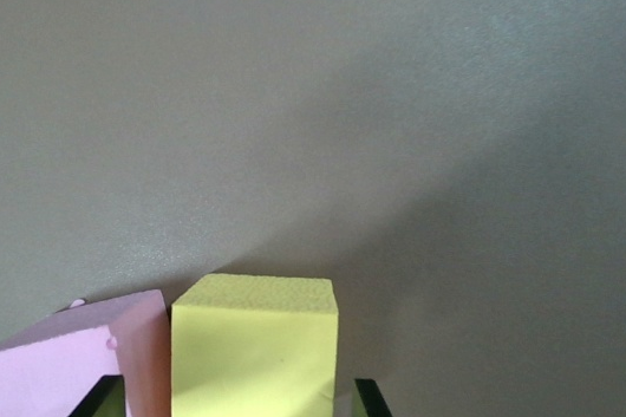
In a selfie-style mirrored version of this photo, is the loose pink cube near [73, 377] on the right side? yes
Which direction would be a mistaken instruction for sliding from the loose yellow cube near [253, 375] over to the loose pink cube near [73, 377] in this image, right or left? right
